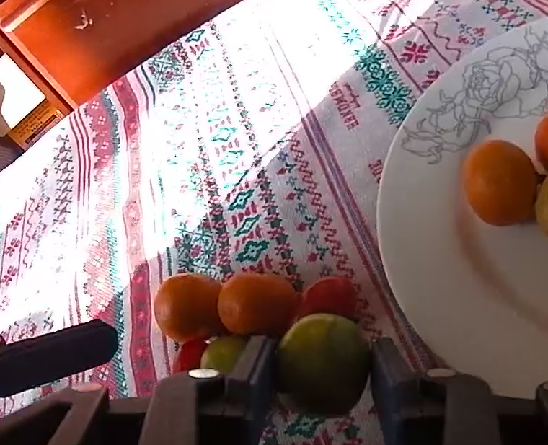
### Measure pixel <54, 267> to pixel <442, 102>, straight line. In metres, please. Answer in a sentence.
That's roughly 0.250 metres.

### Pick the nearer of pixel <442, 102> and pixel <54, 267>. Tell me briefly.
Going with pixel <442, 102>.

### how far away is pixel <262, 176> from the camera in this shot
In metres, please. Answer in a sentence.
Pixel <262, 176> sits about 0.269 metres away.

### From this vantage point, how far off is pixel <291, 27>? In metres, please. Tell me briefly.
0.344 metres from the camera.

